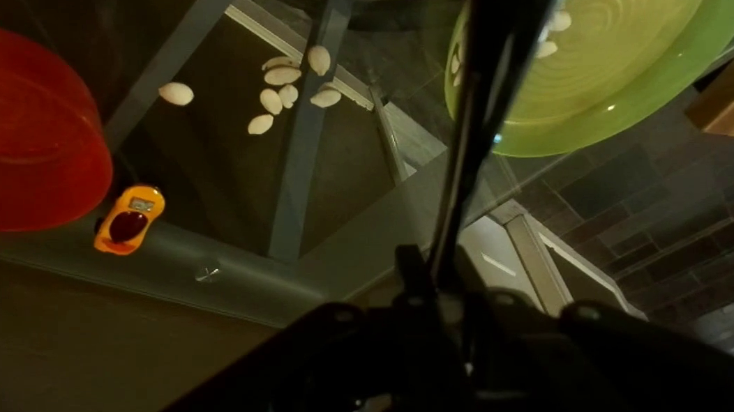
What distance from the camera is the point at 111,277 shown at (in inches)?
16.85

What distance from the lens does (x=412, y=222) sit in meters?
0.453

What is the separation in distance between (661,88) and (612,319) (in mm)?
304

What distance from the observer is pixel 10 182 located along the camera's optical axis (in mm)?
301

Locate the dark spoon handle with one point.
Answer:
[481, 104]

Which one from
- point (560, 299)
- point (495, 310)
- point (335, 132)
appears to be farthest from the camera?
point (560, 299)

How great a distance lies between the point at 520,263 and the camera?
1789 mm

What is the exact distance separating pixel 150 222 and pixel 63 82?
126mm

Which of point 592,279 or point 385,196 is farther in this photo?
point 592,279

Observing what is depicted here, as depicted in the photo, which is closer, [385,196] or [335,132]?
[335,132]

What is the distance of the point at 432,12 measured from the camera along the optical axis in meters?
0.299

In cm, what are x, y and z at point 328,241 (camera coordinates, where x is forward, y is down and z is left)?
(45.1, 3.2, 3.4)

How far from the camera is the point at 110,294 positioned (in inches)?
17.76

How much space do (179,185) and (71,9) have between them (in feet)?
0.453

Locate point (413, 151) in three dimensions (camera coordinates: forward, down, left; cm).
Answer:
(38.3, -4.0, -3.4)

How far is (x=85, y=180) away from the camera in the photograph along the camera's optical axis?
28.9 cm

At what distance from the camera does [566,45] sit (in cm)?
32.7

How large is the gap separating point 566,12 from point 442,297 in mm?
225
